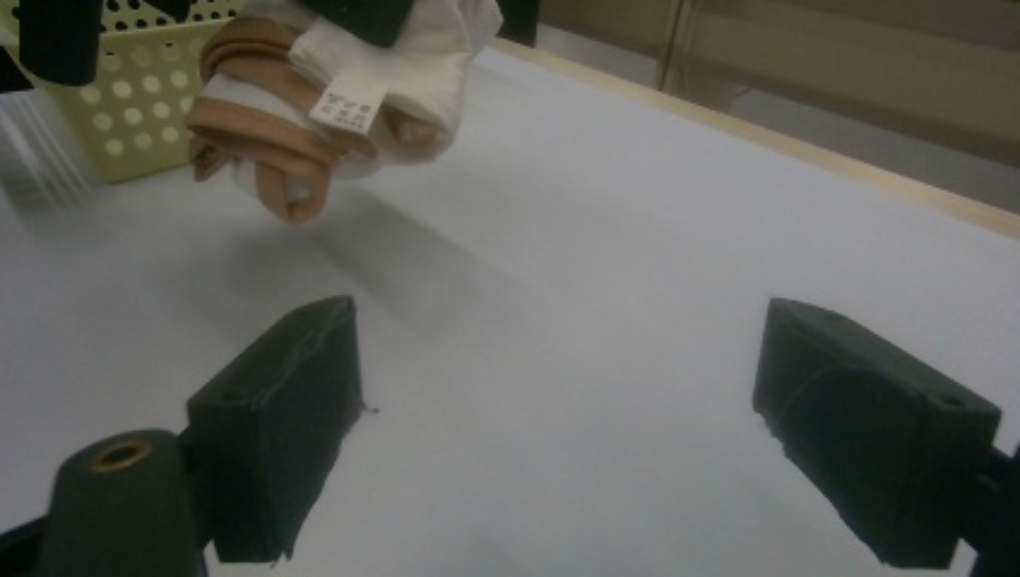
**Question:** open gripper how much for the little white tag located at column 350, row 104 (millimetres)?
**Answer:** ~18mm

